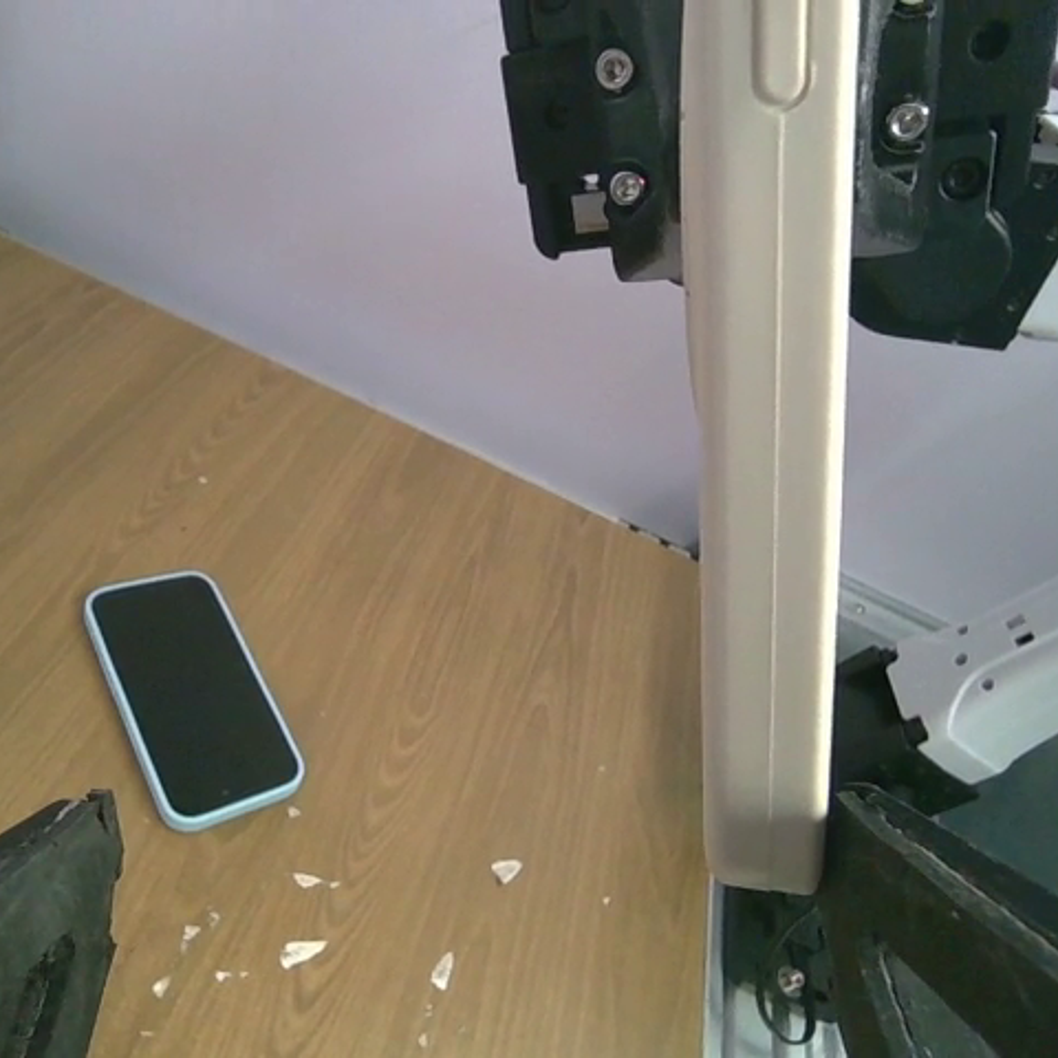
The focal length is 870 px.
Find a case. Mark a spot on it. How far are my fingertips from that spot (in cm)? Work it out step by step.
Where the fingertips would meet: pixel (459, 848), depth ~ 9.5 cm
Case: pixel (770, 486), depth ~ 7.8 cm
Ahead = object depth - fingertip depth = 7.8 - 9.5 = -1.7 cm
Right of the fingertips ~ 2.8 cm
Down from the fingertips ~ -3.9 cm
Total distance = sqrt(ahead**2 + right**2 + down**2) = sqrt((-1.7)**2 + 2.8**2 + (-3.9)**2) = 5.1 cm
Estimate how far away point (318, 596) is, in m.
0.55
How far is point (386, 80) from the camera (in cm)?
60.9
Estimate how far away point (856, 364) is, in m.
0.65
